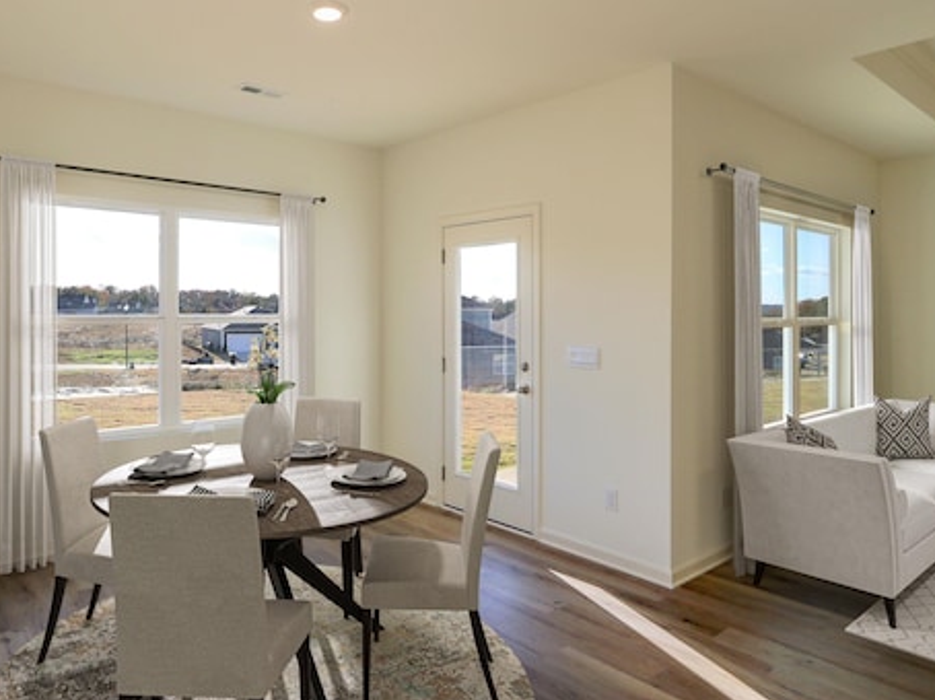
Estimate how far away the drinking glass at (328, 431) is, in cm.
381.8
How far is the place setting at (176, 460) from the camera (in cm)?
272.5
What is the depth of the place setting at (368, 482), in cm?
266.6
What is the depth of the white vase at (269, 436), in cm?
262.7
